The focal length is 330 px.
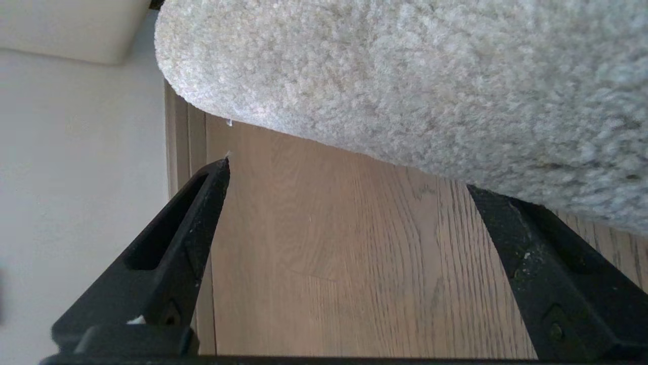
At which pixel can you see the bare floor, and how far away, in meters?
[345,263], 0.352 meters

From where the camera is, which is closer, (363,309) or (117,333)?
(117,333)

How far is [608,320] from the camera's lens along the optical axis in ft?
0.20

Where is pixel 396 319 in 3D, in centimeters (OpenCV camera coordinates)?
(6.4, 12.3, 29.4)

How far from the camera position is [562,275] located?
7.2cm

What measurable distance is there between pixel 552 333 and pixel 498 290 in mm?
170

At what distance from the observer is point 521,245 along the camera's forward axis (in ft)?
0.29

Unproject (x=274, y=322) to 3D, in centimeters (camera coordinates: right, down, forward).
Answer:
(-7.3, 19.8, 46.5)

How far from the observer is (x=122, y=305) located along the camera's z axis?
6.4 centimetres

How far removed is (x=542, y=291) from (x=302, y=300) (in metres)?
0.36

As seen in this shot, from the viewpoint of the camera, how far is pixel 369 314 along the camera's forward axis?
320mm

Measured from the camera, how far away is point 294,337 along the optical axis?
424 mm

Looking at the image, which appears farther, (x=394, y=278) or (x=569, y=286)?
(x=394, y=278)

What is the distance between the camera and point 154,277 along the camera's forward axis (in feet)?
0.23

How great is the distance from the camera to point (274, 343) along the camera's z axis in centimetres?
46.7

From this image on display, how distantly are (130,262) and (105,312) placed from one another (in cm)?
1.4

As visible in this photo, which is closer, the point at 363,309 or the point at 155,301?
the point at 155,301
